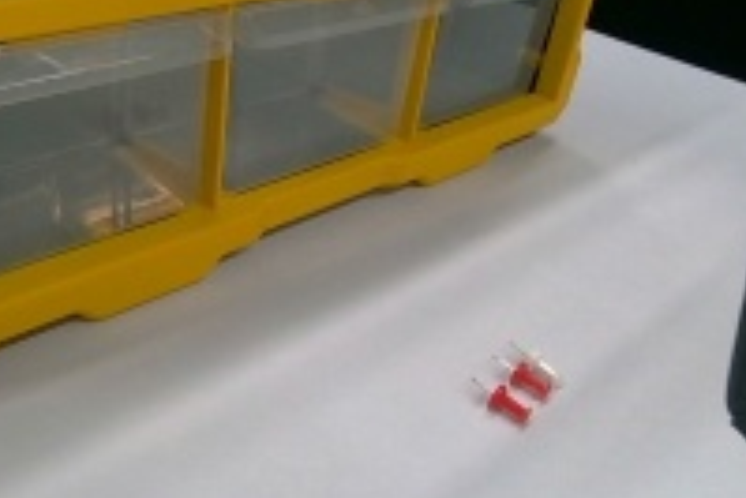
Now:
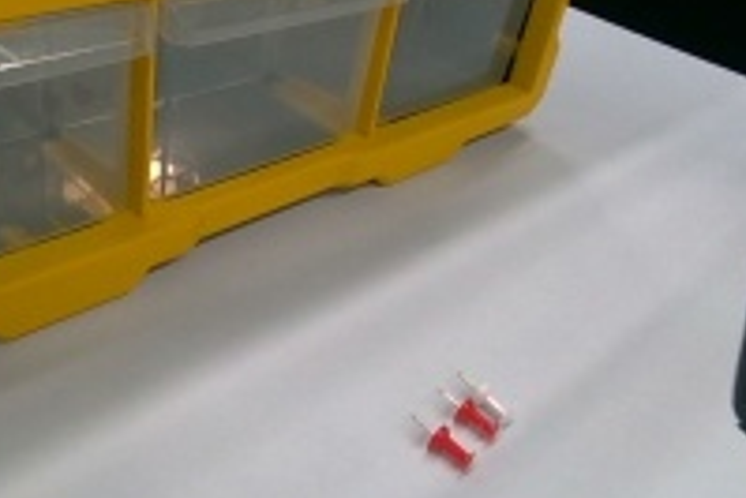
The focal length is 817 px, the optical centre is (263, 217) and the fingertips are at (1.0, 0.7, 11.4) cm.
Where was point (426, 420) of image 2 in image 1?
[485, 381]
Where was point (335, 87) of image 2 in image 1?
[378, 97]
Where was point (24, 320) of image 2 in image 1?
[113, 301]
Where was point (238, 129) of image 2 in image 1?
[291, 134]
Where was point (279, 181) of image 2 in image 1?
[333, 179]
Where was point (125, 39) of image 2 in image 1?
[206, 42]
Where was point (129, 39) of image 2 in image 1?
[209, 42]
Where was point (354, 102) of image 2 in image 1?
[396, 109]
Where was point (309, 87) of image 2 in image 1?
[353, 98]
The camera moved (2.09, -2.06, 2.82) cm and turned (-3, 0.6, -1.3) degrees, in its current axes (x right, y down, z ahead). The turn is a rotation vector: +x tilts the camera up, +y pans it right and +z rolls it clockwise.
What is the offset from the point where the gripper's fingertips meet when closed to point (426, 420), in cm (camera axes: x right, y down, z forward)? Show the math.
Same point in image 1: (485, 381)
Lens distortion: small
With the camera's turn undone = (485, 381) rotated by (3, -0.6, 1.3) degrees = (471, 341)
Parallax in y = 341 - 420 = -79 px
Pixels from centre = 341 - 217 = 124 px
Depth = (focal length · move down - pixels from centre · move ahead) / parallax = (817 · (-2.06) - 124 · 2.82) / (-79) = (-1683.02 - 349.68) / (-79) = -2032.7 / (-79) = 25.7 cm
Right of the camera = (x - centre x) · depth / focal length = (426 - 263) · 25.7 / 817 = 5.1 cm
Down from the camera = (y - centre y) · depth / focal length = (420 - 217) · 25.7 / 817 = 6.4 cm
Offset = (right, down, depth) - fingertips = (5.1, 6.4, 25.7) - (1.0, 0.7, 11.4) = (4.1, 5.7, 14.3) cm
Would the fingertips close on that exact spot? no
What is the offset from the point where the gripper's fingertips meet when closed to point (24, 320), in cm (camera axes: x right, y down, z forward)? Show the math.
Same point in image 1: (113, 301)
Lens distortion: small
With the camera's turn undone = (113, 301) rotated by (3, -0.6, 1.3) degrees = (103, 255)
Parallax in x = 103 - 24 = 79 px
Pixels from centre = 103 - 263 = -160 px
Depth = (focal length · move right - pixels from centre · move ahead) / parallax = (817 · 2.09 - (-160) · 2.82) / 79 = (1707.53 - (-451.2)) / 79 = 2158.73 / 79 = 27.3 cm
Right of the camera = (x - centre x) · depth / focal length = (24 - 263) · 27.3 / 817 = -8.0 cm
Down from the camera = (y - centre y) · depth / focal length = (320 - 217) · 27.3 / 817 = 3.4 cm
Offset = (right, down, depth) - fingertips = (-8.0, 3.4, 27.3) - (1.0, 0.7, 11.4) = (-9.0, 2.7, 15.9) cm
Would the fingertips close on that exact spot? no
